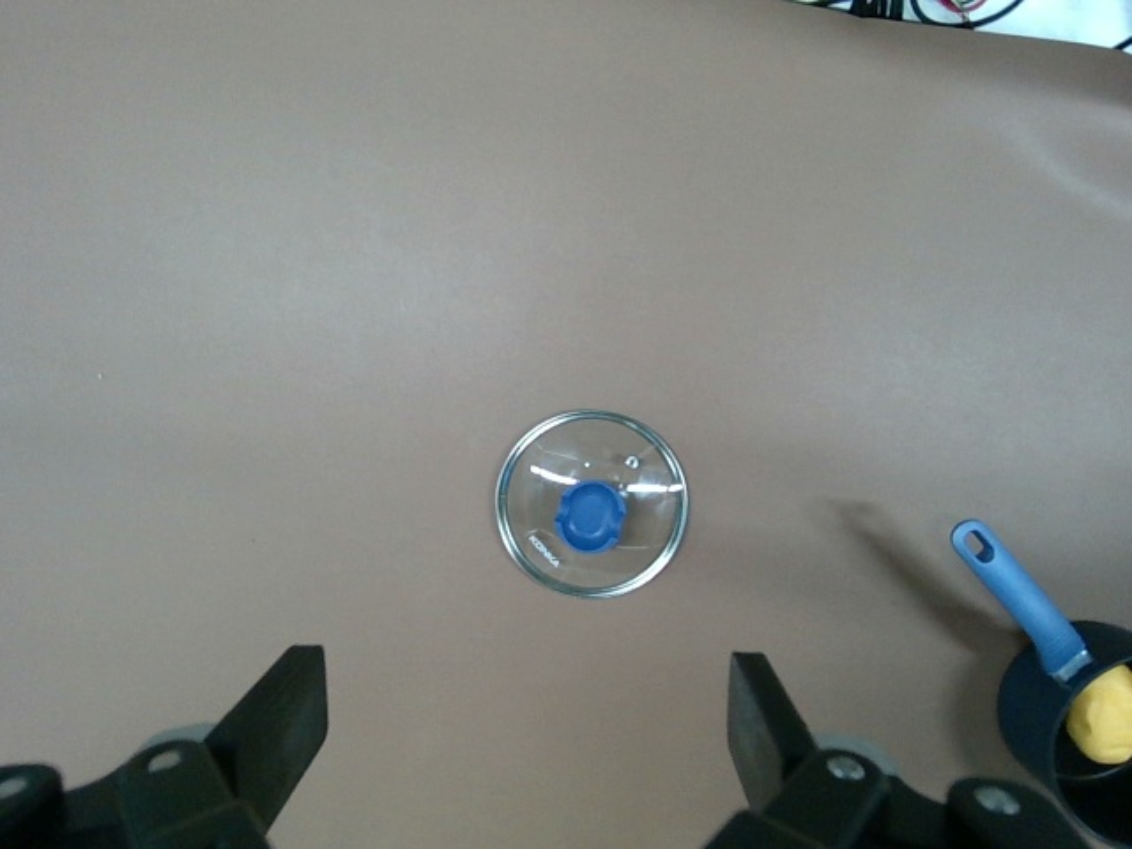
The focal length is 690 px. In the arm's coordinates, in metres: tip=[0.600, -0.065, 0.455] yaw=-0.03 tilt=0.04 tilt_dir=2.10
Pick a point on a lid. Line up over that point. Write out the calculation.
Lid: at (593, 504)
Where the gripper would land: (572, 474)
Error right in the picture ≈ 0.018 m
Error up in the picture ≈ -0.018 m
Picture right, in the arm's axes = (cos(yaw), sin(yaw)) = (cos(-0.03), sin(-0.03)) = (1.000, -0.030)
Picture up, in the arm's axes = (-sin(yaw), cos(yaw)) = (0.030, 1.000)
Move = error right · picture right + error up · picture up = 0.018 · (1.000, -0.030) + (-0.018) · (0.030, 1.000) = (0.017, -0.019) m
Goal = tip + move = (0.600, -0.065) + (0.017, -0.019) = (0.617, -0.084) m
Distance to move = √(0.017² + (-0.019)²) = 0.025 m
Already lined up (within 0.02 m)? 0.025 ≥ 0.02, so no
